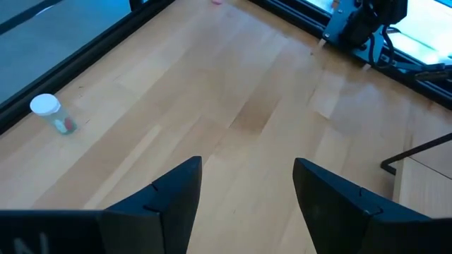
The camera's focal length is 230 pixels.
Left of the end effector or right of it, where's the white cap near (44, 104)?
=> From the hand's current position, the white cap near (44, 104) is to the left.
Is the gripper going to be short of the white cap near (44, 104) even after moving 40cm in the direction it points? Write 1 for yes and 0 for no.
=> 0
